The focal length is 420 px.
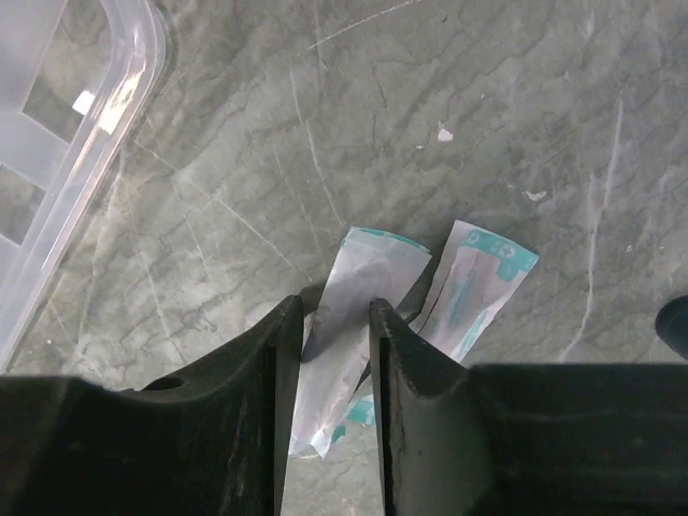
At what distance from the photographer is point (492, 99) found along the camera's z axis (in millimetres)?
124

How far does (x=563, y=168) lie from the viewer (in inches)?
5.14

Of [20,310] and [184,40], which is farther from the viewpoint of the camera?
[20,310]

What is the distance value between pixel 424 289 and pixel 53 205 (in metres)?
0.130

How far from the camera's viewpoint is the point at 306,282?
14.9 cm

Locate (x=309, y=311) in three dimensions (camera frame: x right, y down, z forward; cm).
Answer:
(-1.6, 2.0, 15.4)

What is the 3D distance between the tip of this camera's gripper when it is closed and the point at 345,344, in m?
0.017

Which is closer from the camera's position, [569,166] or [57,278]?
[569,166]

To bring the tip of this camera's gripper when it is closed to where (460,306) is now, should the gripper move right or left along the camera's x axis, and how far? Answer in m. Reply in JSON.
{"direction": "right", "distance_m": 0.040}

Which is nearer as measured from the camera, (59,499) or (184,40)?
(59,499)

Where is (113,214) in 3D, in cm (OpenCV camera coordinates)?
(-8.1, -1.4, 14.3)

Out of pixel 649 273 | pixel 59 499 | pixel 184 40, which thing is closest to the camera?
pixel 59 499

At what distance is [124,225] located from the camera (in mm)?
144

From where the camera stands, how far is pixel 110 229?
14.5 centimetres

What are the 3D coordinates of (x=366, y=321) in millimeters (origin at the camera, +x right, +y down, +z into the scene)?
(5, 24, 152)

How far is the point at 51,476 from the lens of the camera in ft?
0.098

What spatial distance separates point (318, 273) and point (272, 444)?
0.067 meters

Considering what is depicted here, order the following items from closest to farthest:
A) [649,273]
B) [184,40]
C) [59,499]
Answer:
[59,499] < [184,40] < [649,273]

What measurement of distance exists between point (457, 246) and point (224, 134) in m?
0.083

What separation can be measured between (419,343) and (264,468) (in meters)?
0.043

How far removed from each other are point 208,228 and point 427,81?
85mm

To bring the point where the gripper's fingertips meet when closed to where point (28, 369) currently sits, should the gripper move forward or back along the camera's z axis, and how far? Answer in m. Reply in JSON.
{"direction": "forward", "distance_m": 0.020}

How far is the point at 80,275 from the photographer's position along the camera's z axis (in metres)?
0.153

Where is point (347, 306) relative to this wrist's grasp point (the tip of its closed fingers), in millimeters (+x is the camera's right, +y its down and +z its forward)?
(2, 2, 1)

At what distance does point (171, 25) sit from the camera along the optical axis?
120 mm

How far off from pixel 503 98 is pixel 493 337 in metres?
0.082

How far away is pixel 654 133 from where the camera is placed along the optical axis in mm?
126
